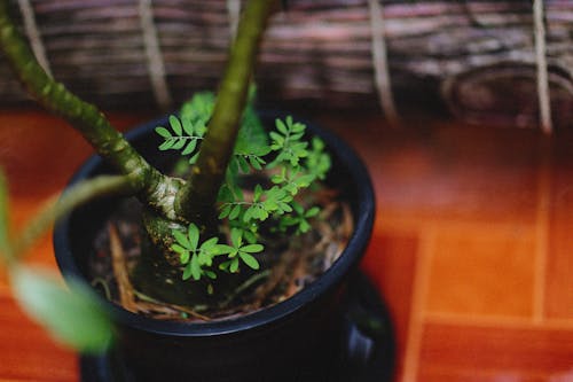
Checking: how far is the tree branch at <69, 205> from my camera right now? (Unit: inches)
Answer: 24.2
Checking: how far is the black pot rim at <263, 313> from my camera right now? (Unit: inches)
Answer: 28.4
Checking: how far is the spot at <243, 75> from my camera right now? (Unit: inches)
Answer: 25.4
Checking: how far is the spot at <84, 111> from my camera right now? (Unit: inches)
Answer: 26.6
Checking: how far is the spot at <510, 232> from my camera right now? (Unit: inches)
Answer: 39.4
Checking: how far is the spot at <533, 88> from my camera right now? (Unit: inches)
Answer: 37.3
